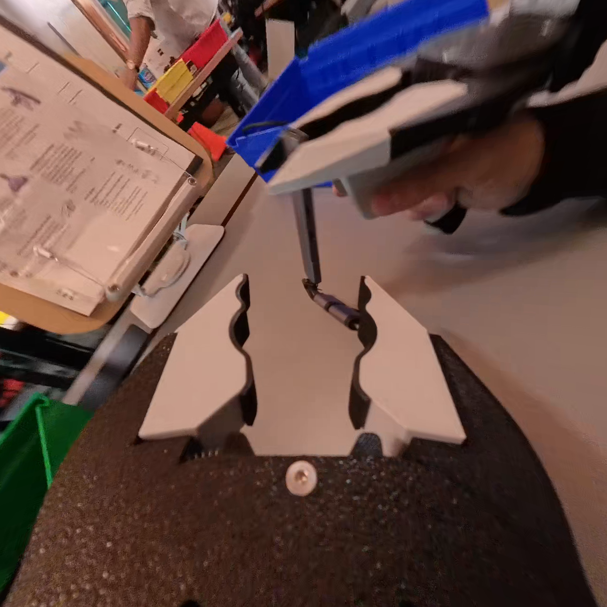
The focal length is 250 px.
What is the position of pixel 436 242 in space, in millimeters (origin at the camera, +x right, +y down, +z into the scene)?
(127, -59, 244)

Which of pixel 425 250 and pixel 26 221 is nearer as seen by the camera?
pixel 425 250

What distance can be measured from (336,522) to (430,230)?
0.871 ft

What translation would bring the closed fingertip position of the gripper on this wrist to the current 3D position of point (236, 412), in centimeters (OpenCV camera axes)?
(-1.8, 4.4, -8.4)

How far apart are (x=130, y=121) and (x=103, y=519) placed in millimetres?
491

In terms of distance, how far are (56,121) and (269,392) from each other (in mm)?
437

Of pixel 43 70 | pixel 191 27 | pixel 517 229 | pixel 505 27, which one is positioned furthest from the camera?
pixel 191 27

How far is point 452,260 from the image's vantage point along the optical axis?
0.227 m

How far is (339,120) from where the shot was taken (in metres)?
0.151

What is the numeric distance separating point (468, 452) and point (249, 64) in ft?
10.030

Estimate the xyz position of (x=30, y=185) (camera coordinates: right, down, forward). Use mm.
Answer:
(-333, -144, 311)

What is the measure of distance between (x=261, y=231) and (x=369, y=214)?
285 mm

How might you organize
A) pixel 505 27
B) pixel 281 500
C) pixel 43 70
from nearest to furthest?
1. pixel 281 500
2. pixel 505 27
3. pixel 43 70

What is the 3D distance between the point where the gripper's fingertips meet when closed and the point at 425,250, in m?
0.154

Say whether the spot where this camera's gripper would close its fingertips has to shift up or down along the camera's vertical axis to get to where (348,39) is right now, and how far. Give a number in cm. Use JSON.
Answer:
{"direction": "up", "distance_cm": 37.4}

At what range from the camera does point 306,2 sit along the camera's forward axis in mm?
2531

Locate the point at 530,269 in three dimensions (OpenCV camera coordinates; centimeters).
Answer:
(17.2, -2.6, 19.2)

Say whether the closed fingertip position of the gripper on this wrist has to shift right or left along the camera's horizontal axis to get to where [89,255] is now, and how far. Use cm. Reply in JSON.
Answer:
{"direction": "left", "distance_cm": 27.3}

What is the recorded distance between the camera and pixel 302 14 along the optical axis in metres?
2.530

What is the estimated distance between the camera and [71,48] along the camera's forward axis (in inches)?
188.69

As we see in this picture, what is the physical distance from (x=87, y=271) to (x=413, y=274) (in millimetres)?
385

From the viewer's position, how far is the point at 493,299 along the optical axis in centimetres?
19.5

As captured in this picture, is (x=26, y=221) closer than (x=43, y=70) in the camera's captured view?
Yes

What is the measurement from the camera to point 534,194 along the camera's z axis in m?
0.165

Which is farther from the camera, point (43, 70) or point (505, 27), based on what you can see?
point (43, 70)

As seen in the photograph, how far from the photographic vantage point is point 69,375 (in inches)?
62.17

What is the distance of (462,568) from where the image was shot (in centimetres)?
4.0
